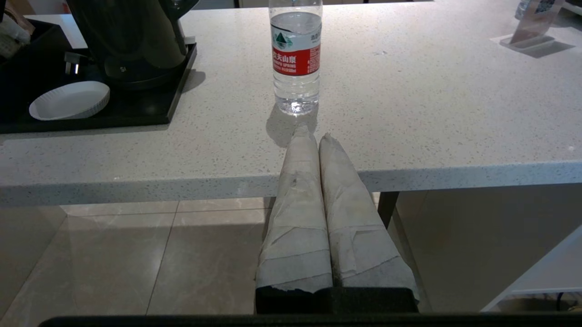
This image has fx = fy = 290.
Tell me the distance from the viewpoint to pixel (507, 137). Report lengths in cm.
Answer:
33.5
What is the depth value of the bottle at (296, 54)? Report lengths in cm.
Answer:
33.3
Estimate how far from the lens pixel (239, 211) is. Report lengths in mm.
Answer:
1365
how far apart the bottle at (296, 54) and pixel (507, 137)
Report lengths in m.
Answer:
0.261
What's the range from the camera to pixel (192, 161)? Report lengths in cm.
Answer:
32.3
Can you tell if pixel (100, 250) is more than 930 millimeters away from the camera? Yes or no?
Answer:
yes
